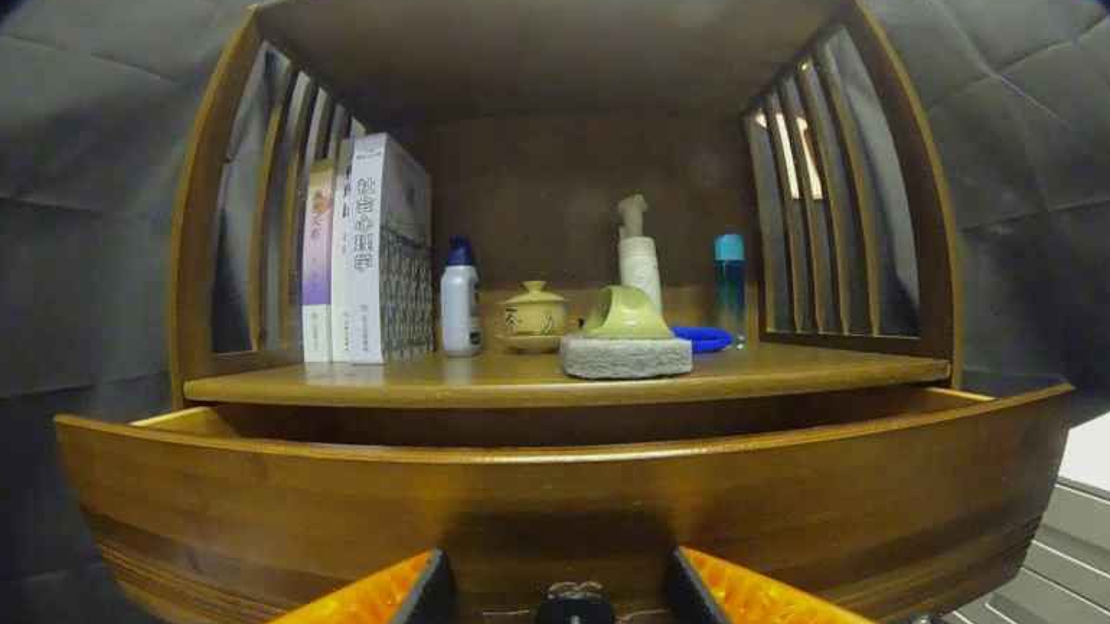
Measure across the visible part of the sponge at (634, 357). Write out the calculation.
Physical size ≈ 7.4 cm
Opposite edges: (561, 356), (692, 359)
Size in the image = √((692 - 561)² + (359 - 356)²) = 131 px
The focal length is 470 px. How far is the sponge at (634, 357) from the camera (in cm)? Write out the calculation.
Distance = focal length × physical size / size in the image = 470 × 7.4 / 131 = 26.5 cm
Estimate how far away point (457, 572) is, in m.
0.15
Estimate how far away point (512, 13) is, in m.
0.33
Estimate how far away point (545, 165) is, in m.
0.58
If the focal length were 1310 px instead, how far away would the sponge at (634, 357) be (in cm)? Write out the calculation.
Distance = focal length × physical size / size in the image = 1310 × 7.4 / 131 = 74.0 cm
